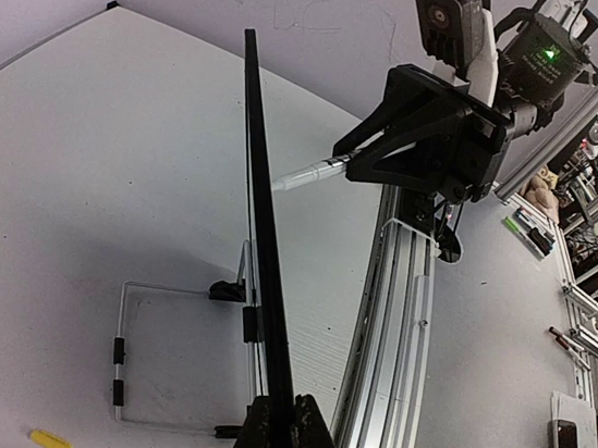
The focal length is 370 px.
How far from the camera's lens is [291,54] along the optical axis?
0.731 m

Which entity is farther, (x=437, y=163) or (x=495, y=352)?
(x=495, y=352)

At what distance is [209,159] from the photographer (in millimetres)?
528

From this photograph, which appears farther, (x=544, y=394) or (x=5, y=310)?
(x=544, y=394)

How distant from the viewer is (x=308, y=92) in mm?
745

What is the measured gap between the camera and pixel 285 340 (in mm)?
90

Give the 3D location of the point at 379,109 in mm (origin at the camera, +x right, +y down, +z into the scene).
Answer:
(51, -73, 225)

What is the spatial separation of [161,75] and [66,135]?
0.739ft

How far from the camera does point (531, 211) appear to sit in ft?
2.787

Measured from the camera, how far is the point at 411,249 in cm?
57.7

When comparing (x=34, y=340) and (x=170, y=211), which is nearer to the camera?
(x=34, y=340)

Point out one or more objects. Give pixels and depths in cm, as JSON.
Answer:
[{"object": "small yellow cap", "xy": [50, 443], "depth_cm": 24.8}]

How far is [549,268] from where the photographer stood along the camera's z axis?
74.6cm

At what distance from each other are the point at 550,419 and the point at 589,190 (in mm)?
2595

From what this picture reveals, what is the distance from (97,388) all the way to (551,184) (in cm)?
182.9

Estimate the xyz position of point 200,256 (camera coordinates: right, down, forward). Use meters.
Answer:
(-0.117, 0.039, 0.434)

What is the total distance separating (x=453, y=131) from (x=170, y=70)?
573 millimetres

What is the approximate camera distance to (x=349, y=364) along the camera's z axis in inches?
16.85
